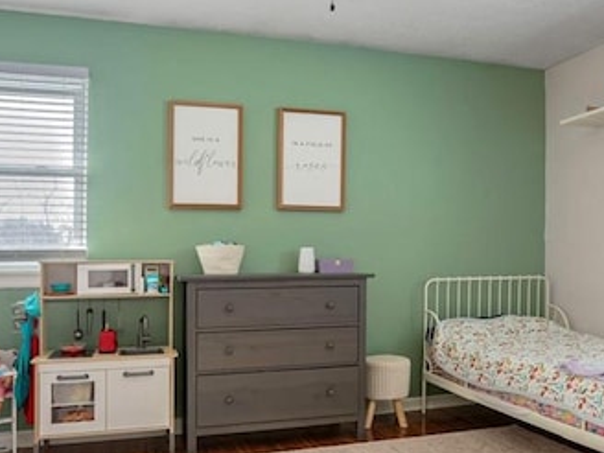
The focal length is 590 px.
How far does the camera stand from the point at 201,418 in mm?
3620

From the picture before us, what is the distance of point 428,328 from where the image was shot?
14.6 feet

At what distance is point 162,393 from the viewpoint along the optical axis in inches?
142

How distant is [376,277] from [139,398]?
1.99m

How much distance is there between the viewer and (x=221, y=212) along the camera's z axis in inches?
168

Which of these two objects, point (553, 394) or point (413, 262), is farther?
point (413, 262)

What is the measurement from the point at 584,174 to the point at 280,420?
303 cm

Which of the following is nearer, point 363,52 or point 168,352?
point 168,352

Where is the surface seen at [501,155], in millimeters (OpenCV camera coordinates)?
(1682, -588, 4945)

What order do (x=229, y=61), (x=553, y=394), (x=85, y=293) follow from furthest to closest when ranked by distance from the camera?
(x=229, y=61) → (x=85, y=293) → (x=553, y=394)

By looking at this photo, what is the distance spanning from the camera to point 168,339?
4071 millimetres

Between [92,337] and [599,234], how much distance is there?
12.3 feet

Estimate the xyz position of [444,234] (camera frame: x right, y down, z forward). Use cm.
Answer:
(116, 7, 476)

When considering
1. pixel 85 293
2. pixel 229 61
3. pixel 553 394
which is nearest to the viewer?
pixel 553 394

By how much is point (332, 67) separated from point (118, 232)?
78.4 inches

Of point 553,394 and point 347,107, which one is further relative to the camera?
point 347,107

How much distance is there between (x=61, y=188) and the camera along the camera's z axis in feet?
13.0

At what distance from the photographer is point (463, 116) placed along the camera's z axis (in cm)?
485

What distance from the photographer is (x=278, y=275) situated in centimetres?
381

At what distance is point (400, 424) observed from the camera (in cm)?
414

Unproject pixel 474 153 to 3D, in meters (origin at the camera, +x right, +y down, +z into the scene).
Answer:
(1.43, -0.59, 4.87)

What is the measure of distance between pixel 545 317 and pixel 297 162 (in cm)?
244

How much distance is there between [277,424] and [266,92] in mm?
2335
